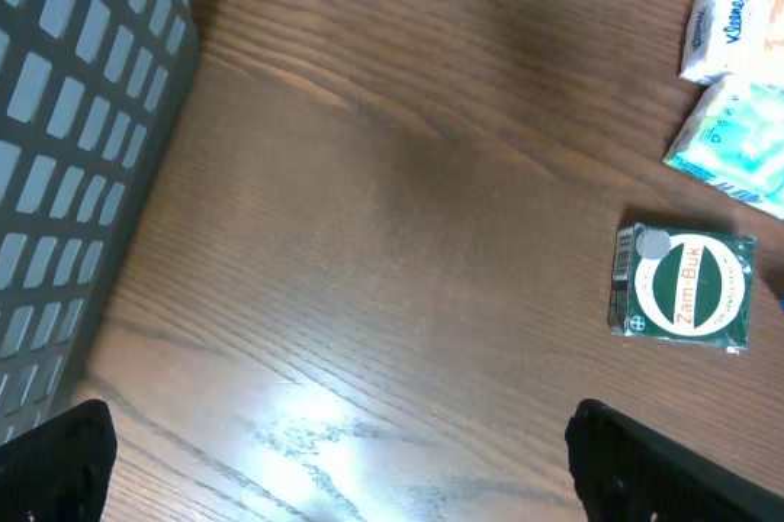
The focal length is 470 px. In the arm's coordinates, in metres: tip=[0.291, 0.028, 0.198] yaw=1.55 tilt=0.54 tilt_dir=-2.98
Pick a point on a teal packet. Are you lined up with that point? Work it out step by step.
Teal packet: pixel (733, 147)
Where the gripper would land: (368, 340)
Gap right in the image ≈ 0.199 m
Gap up in the image ≈ 0.111 m
Image right, in the arm's axes = (cos(yaw), sin(yaw)) = (cos(1.55), sin(1.55)) = (0.021, 1.000)
Image up, in the arm's axes = (-sin(yaw), cos(yaw)) = (-1.000, 0.021)
Move = gap right * image right + gap up * image up = 0.199 * (0.021, 1.000) + 0.111 * (-1.000, 0.021) = (-0.107, 0.201) m
Target = tip + move = (0.291, 0.028) + (-0.107, 0.201) = (0.184, 0.229) m
Length of the move = sqrt((-0.107)^2 + 0.201^2) = 0.228 m
Lined up (within 0.02 m)? 0.228 >= 0.02, so no
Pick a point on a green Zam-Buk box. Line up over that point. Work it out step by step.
Green Zam-Buk box: pixel (683, 268)
Where the gripper would land: (368, 340)
Gap right in the image ≈ 0.174 m
Gap up in the image ≈ 0.046 m
Image right, in the arm's axes = (cos(yaw), sin(yaw)) = (cos(1.55), sin(1.55)) = (0.021, 1.000)
Image up, in the arm's axes = (-sin(yaw), cos(yaw)) = (-1.000, 0.021)
Move = gap right * image right + gap up * image up = 0.174 * (0.021, 1.000) + 0.046 * (-1.000, 0.021) = (-0.042, 0.175) m
Target = tip + move = (0.291, 0.028) + (-0.042, 0.175) = (0.249, 0.203) m
Length of the move = sqrt((-0.042)^2 + 0.175^2) = 0.180 m
Lined up before the move (within 0.02 m)? 0.180 >= 0.02, so no
